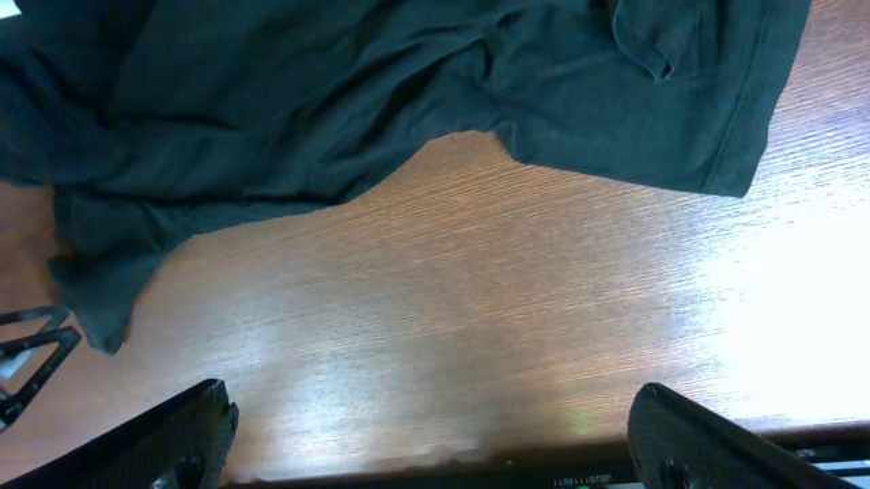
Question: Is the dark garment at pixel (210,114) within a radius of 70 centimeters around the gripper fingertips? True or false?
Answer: True

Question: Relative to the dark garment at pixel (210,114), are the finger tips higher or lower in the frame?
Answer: Lower

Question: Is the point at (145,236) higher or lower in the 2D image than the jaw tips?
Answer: Higher

